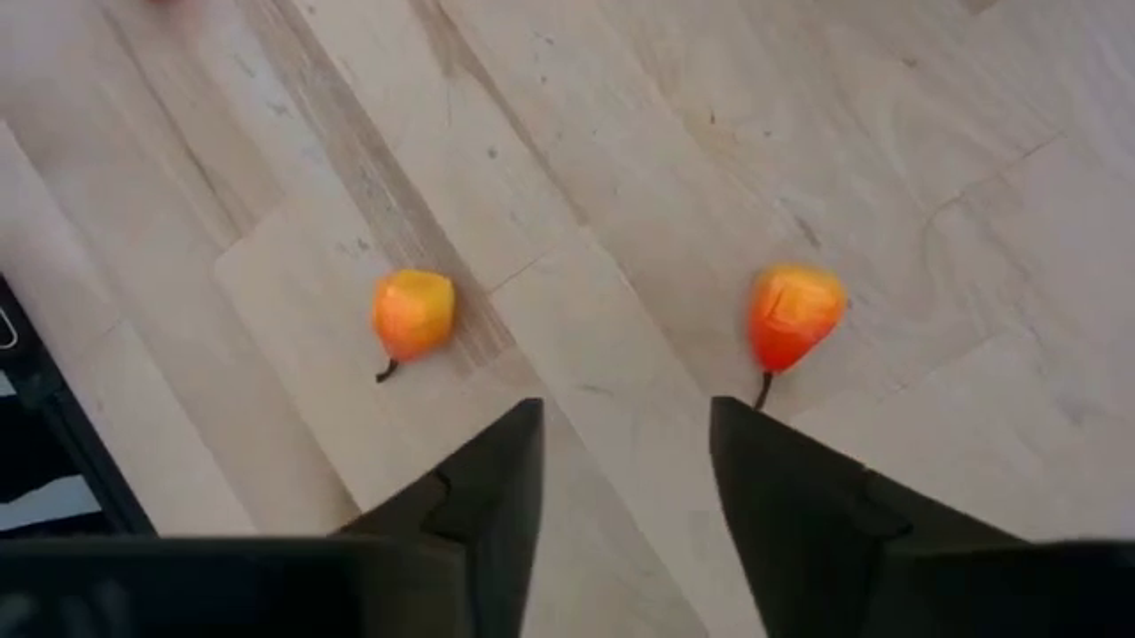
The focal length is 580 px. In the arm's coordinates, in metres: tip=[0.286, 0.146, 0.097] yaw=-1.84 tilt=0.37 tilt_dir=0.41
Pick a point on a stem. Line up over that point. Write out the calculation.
Stem: at (767, 378)
Going straight down, the gripper lands at: (669, 355)
Error right in the image ≈ 0.033 m
Error up in the image ≈ -0.006 m
Image right, in the arm's axes = (cos(yaw), sin(yaw)) = (cos(-1.84), sin(-1.84)) = (-0.266, -0.964)
Image up, in the arm's axes = (-sin(yaw), cos(yaw)) = (0.964, -0.266)
Move = error right * image right + error up * image up = 0.033 * (-0.266, -0.964) + (-0.006) * (0.964, -0.266) = (-0.015, -0.030) m
Target = tip + move = (0.286, 0.146) + (-0.015, -0.030) = (0.271, 0.116) m
Length of the move = sqrt((-0.015)^2 + (-0.030)^2) = 0.034 m
Already lined up (within 0.02 m)? 0.034 >= 0.02, so no
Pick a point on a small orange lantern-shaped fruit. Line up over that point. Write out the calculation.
Small orange lantern-shaped fruit: at (415, 300)
Going straight down, the gripper lands at: (669, 355)
Error right in the image ≈ -0.083 m
Error up in the image ≈ 0.021 m
Image right, in the arm's axes = (cos(yaw), sin(yaw)) = (cos(-1.84), sin(-1.84)) = (-0.266, -0.964)
Image up, in the arm's axes = (-sin(yaw), cos(yaw)) = (0.964, -0.266)
Move = error right * image right + error up * image up = -0.083 * (-0.266, -0.964) + 0.021 * (0.964, -0.266) = (0.042, 0.074) m
Target = tip + move = (0.286, 0.146) + (0.042, 0.074) = (0.328, 0.220) m
Length of the move = sqrt(0.042^2 + 0.074^2) = 0.085 m
Already lined up (within 0.02 m)? 0.085 >= 0.02, so no
